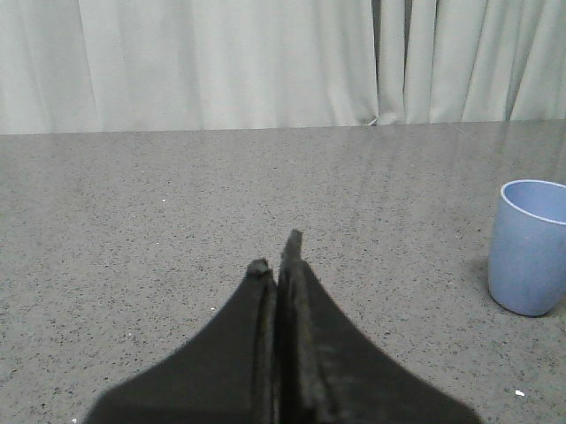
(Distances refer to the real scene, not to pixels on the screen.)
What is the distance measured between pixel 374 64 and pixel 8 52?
0.626m

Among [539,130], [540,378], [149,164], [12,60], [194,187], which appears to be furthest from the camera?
[539,130]

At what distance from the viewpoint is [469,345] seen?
0.361 m

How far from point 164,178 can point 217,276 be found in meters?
0.248

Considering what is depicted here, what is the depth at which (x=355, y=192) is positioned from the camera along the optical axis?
0.605m

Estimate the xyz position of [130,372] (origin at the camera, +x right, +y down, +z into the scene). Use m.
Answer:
(-0.116, 0.137, 0.332)

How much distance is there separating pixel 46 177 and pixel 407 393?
0.677 m

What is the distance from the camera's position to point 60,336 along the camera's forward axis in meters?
0.362

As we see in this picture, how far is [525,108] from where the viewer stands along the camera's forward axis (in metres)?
0.895

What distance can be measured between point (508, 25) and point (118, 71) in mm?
713

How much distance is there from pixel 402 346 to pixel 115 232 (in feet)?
1.102

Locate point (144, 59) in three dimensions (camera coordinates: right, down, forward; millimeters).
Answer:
(-238, -227, 745)

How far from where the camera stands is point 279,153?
2.391 ft

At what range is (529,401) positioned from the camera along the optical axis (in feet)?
1.032

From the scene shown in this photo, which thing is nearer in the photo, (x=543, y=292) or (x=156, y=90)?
(x=543, y=292)

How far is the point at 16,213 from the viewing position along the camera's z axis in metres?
0.541

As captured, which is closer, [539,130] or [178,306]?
[178,306]

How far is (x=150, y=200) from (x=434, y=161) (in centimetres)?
44.6

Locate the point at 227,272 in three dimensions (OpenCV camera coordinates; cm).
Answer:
(-5.7, 8.2, 44.2)

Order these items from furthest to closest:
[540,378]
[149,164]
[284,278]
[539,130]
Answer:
[539,130] > [149,164] > [540,378] > [284,278]

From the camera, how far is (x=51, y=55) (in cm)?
73.0

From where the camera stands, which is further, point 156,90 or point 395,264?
point 156,90

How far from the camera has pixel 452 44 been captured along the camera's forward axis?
0.810 m
